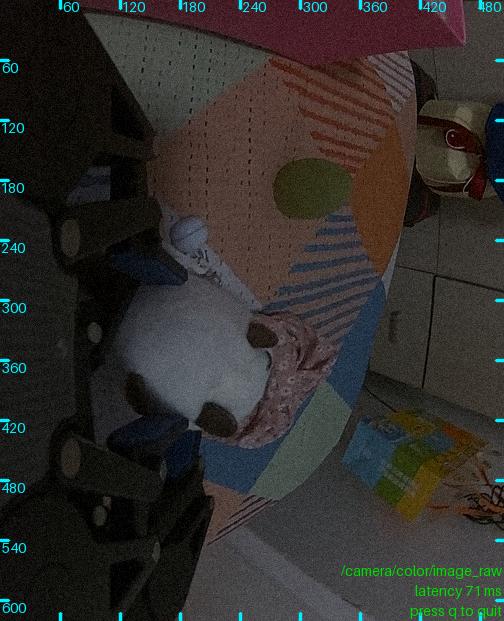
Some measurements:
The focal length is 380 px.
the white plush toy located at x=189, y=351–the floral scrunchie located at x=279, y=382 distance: 3.5 inches
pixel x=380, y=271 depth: 14.3 inches
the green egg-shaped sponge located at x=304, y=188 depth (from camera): 8.5 inches
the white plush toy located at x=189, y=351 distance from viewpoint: 5.7 inches
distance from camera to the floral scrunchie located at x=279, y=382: 8.7 inches
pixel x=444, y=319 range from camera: 34.3 inches
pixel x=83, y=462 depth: 2.4 inches
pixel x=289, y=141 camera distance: 9.1 inches
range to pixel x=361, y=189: 11.8 inches
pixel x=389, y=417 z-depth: 27.6 inches
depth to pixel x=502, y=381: 30.6 inches
